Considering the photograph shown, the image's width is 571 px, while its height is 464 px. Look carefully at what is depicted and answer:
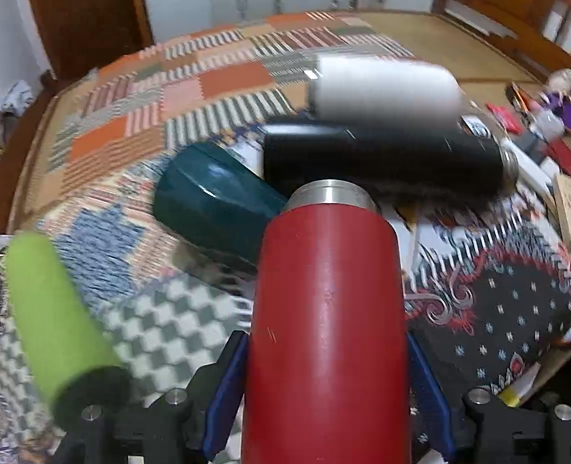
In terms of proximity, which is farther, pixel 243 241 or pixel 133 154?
pixel 133 154

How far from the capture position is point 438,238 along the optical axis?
0.717ft

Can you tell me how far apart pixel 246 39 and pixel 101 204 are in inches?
35.18

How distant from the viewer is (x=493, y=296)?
0.184 meters

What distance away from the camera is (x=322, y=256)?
0.107 metres

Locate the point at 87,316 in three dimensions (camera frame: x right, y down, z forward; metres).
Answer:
(-0.137, 0.053, 0.172)

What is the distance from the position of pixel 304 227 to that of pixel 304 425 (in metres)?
0.070

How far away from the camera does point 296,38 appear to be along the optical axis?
34.90 inches

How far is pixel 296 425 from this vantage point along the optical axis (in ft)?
0.248

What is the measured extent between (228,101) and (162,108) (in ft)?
0.577

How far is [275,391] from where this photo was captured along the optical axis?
0.086 meters

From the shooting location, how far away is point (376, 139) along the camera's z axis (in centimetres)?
19.9

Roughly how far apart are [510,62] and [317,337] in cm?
145.7

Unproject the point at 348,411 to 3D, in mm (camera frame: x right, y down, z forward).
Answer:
(17, 52, 76)

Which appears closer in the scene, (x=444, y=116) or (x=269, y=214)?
(x=269, y=214)

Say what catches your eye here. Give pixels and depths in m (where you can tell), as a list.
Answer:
- red cup (328, 340): 0.090 m
- lime green cup (53, 316)

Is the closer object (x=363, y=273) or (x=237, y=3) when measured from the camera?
(x=363, y=273)

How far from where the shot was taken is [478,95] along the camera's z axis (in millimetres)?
690
